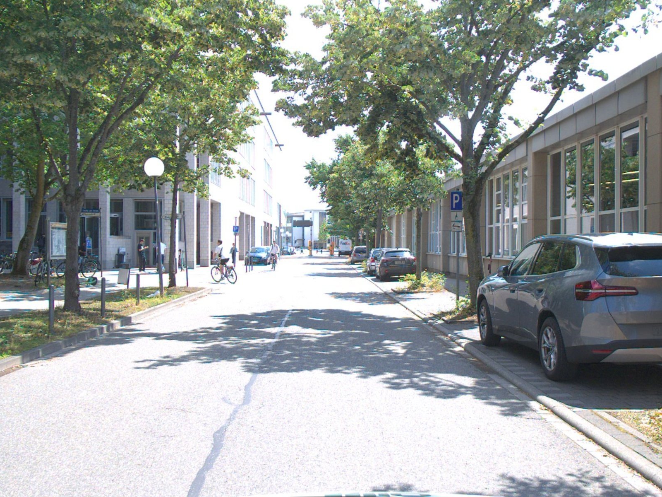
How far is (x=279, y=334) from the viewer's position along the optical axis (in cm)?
1171

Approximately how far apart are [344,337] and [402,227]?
46.4m

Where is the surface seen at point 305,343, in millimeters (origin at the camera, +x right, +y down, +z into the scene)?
(-405, 1480, 10905)

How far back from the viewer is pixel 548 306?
790cm

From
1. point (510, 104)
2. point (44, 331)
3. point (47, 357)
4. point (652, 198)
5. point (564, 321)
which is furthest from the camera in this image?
point (510, 104)

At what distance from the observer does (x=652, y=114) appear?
41.7 ft

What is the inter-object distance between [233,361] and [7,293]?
43.2 ft

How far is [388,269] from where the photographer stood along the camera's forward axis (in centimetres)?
3071

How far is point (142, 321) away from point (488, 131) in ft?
27.8

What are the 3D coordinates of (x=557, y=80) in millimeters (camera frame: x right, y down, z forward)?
(4036, -2854, 11817)

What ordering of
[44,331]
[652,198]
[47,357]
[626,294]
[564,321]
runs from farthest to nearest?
1. [652,198]
2. [44,331]
3. [47,357]
4. [564,321]
5. [626,294]

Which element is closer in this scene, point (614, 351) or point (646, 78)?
point (614, 351)

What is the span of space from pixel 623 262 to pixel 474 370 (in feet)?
7.68

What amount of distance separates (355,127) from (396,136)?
1309mm

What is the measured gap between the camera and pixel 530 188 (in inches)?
799

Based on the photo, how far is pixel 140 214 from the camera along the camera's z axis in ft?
160

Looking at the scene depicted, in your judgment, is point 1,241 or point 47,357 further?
point 1,241

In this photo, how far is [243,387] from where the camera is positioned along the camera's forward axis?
7468 mm

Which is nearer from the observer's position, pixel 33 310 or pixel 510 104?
pixel 33 310

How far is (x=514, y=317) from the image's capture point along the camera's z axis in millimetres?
9106

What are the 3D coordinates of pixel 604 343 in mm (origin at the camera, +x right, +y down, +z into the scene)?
(2872, 947, 6972)

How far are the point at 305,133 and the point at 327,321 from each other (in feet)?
19.4

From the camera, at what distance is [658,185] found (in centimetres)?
1252
